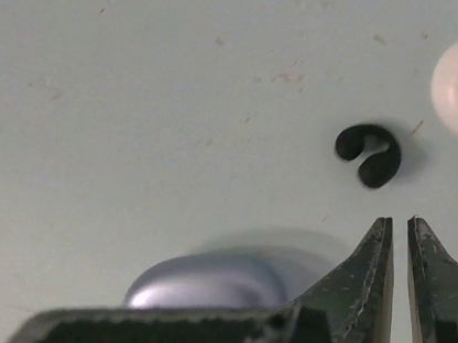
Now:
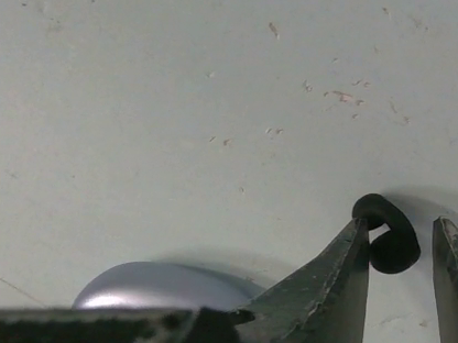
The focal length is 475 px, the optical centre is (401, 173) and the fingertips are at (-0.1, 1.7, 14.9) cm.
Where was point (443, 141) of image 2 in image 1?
[374, 86]
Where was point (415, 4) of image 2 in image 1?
out of view
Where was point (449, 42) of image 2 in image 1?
[353, 10]
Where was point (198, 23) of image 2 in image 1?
[162, 57]
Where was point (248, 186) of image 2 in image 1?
[237, 172]
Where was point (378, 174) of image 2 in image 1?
[334, 127]
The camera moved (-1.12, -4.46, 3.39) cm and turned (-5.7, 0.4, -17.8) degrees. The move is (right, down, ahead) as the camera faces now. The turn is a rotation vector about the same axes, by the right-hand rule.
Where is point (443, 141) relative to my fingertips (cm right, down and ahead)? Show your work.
In image 1: (374, 86)
Lens distortion: small
Corrected for the turn = (374, 86) rotated by (5.7, -0.4, 17.8) degrees = (406, 32)
Parallax in y = 32 - 141 = -109 px
Pixels from centre = 32 - 173 = -141 px
Depth = (focal length * move down - pixels from centre * move ahead) / parallax = (475 * (-4.46) - (-141) * 3.39) / (-109) = (-2118.5 - (-477.99)) / (-109) = -1640.51 / (-109) = 15.1 cm
Right of the camera = (x - centre x) * depth / focal length = (443 - 401) * 15.1 / 475 = 1.3 cm
Down from the camera = (y - centre y) * depth / focal length = (141 - 173) * 15.1 / 475 = -1.0 cm
From the fingertips = (right, down, depth) - fingertips = (1.3, -1.0, 15.1) - (-0.1, 1.7, 14.9) = (1.4, -2.7, 0.2) cm
Between the fingers? no
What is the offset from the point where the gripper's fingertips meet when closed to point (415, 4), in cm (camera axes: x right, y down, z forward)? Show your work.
In image 1: out of view, so can't triangulate
Depth: about 14.0 cm
Right of the camera = (x - centre x) * depth / focal length = (415 - 401) * 14.0 / 475 = 0.4 cm
Down from the camera = (y - centre y) * depth / focal length = (4 - 173) * 14.0 / 475 = -5.0 cm
From the fingertips = (right, down, depth) - fingertips = (0.4, -5.0, 14.0) - (-0.1, 1.7, 14.9) = (0.5, -6.7, -0.9) cm
Between the fingers? no
